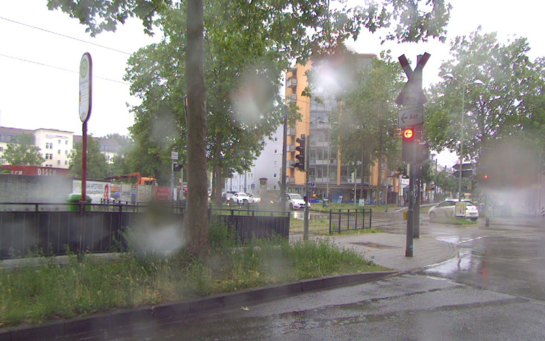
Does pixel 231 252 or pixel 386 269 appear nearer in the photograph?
pixel 231 252

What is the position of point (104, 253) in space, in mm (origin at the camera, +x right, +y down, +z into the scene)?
(-2815, 1334, 6826)

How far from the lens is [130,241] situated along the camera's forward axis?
6093 mm

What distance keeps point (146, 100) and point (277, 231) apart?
19551 millimetres

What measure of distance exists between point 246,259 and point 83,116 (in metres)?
3.76

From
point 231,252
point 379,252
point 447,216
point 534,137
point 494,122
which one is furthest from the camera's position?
point 494,122

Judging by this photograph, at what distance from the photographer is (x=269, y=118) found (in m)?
33.7

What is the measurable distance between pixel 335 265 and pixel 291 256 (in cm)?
87

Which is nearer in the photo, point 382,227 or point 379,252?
point 379,252

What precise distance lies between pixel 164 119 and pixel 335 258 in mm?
24629

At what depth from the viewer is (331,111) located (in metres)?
57.5

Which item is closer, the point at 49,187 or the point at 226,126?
the point at 49,187

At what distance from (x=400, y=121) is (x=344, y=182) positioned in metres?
57.1

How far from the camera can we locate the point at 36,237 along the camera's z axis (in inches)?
260

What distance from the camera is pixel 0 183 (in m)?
15.8

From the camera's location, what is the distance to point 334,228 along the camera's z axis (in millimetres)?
17254

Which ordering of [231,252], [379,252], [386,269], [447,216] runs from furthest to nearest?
1. [447,216]
2. [379,252]
3. [386,269]
4. [231,252]

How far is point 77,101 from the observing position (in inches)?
289

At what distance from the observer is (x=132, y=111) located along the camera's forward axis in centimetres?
2629

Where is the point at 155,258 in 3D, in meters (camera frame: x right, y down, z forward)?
(-1.74, 1.26, 6.10)

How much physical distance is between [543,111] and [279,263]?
36212 mm

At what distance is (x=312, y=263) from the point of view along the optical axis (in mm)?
7812

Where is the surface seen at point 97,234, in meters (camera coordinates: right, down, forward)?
(-3.16, 1.11, 7.34)
